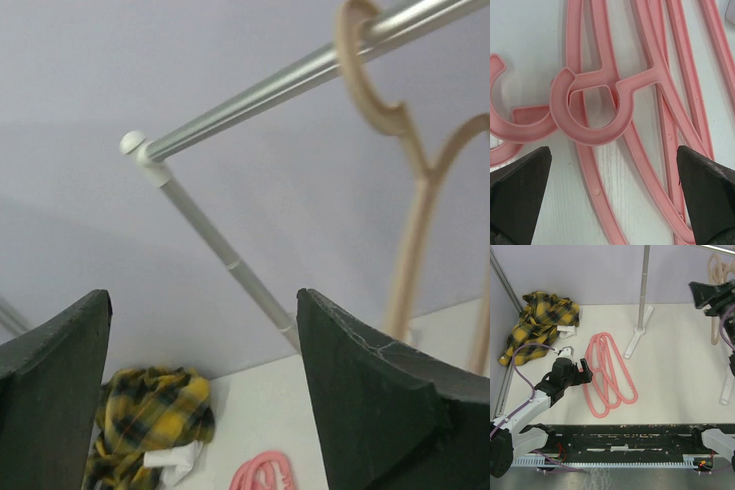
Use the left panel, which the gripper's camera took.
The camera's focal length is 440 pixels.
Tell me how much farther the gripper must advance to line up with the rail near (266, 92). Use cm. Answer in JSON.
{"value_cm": 19.0}

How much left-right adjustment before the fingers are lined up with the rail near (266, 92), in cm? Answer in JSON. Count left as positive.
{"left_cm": -4.2}

